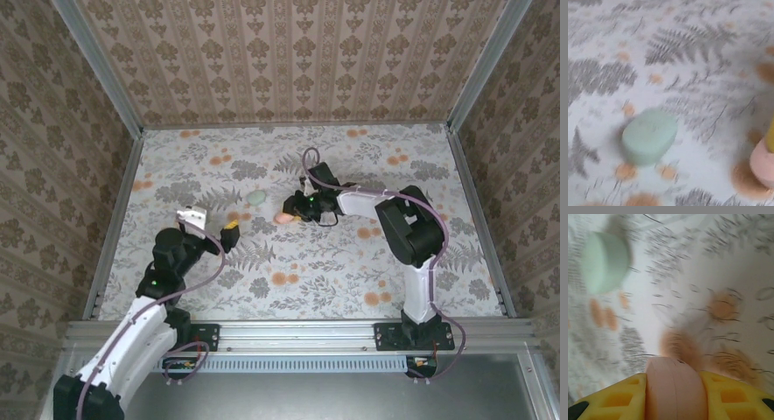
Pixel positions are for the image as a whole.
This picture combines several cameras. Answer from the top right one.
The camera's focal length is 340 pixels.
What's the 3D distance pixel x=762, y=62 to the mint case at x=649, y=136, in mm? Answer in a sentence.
It comes to 224 millimeters.

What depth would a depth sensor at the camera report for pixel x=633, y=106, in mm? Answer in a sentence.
Its depth is about 370 millimeters.

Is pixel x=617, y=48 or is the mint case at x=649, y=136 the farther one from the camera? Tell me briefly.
Pixel x=617, y=48, I'd say.

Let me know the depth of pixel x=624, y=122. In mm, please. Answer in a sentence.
That's 351 millimeters.

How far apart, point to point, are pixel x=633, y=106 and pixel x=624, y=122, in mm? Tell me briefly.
Roughly 26 millimeters in a straight line.

